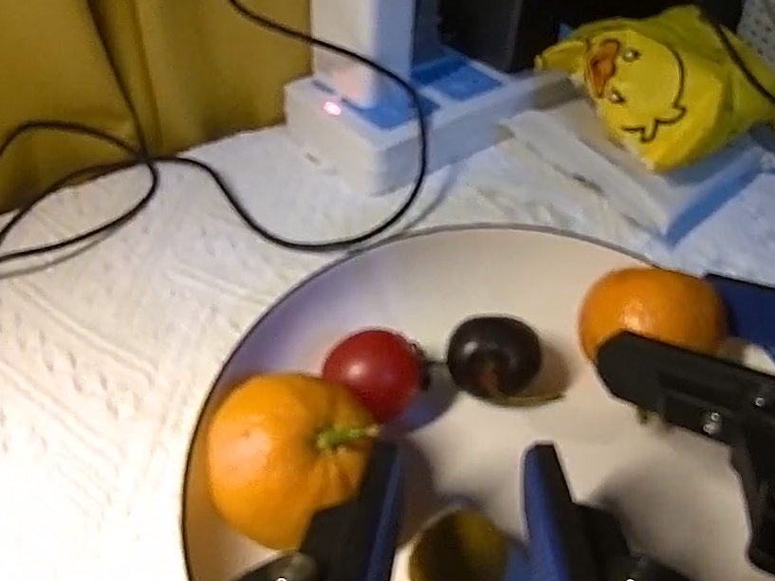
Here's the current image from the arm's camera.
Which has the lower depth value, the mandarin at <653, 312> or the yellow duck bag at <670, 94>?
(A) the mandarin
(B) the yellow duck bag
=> A
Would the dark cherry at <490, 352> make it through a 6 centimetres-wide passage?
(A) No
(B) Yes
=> B
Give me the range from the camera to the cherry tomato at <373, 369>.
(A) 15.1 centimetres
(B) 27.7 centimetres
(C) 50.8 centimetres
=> A
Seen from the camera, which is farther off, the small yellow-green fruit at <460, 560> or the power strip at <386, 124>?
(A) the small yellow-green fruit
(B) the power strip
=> B
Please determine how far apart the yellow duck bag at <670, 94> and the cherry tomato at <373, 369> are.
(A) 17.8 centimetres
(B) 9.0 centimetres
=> A
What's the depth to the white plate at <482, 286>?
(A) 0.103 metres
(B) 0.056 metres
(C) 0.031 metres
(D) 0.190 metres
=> D
